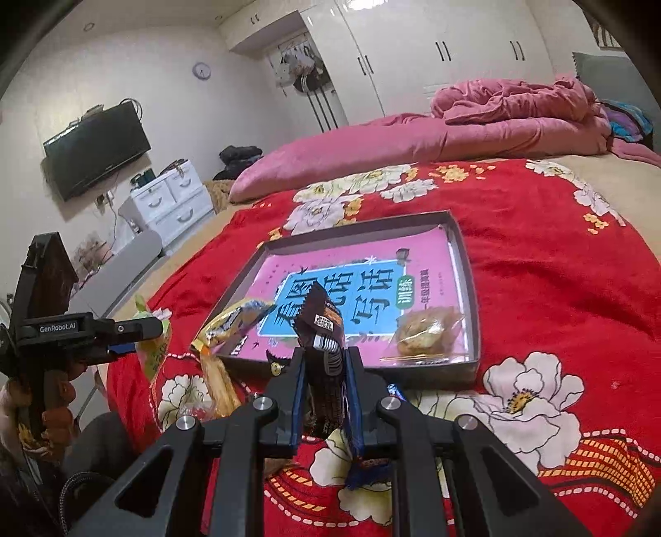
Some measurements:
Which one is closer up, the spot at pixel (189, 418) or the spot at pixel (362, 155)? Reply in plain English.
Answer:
Comparing the spot at pixel (189, 418) and the spot at pixel (362, 155), the smaller distance from the camera belongs to the spot at pixel (189, 418).
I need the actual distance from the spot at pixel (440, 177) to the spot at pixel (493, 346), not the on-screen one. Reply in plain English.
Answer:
Straight-line distance, the spot at pixel (440, 177) to the spot at pixel (493, 346): 38.1 centimetres.
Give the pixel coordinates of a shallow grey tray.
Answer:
(471, 298)
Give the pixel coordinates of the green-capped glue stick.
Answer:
I don't see any green-capped glue stick in this image.
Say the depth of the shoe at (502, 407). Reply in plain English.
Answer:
There isn't a shoe in this view.
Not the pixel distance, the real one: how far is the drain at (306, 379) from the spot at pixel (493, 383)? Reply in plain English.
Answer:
I don't see any drain in this image.
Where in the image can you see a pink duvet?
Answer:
(495, 120)
